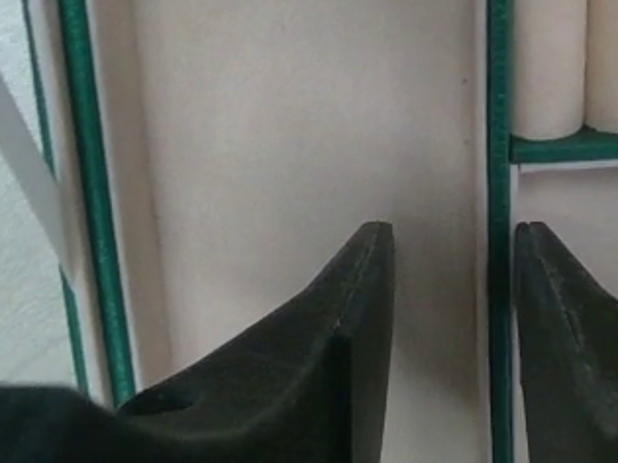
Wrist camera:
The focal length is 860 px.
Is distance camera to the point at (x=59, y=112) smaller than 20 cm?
yes
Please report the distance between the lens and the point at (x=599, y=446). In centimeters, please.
6.0
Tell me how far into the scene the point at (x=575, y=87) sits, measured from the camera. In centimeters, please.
13.6
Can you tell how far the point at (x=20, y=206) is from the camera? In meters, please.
0.206
